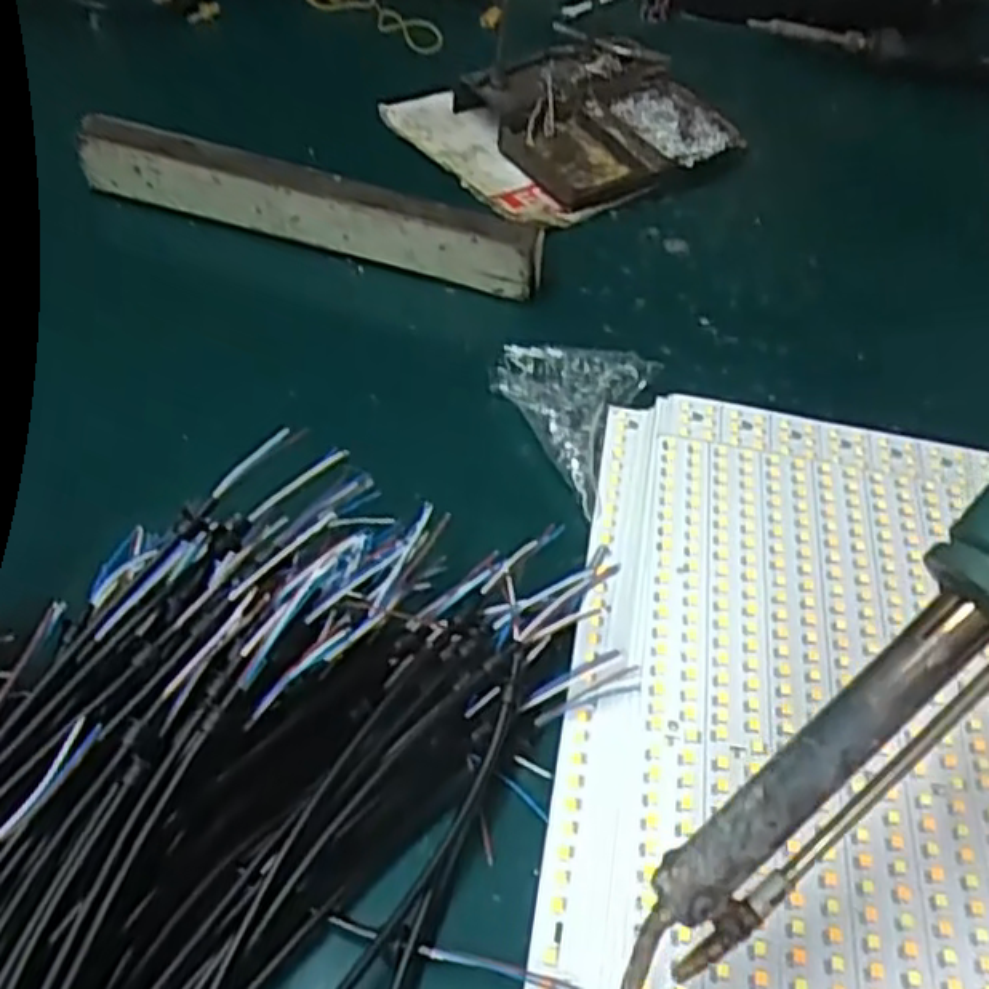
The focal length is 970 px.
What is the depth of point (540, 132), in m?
0.478
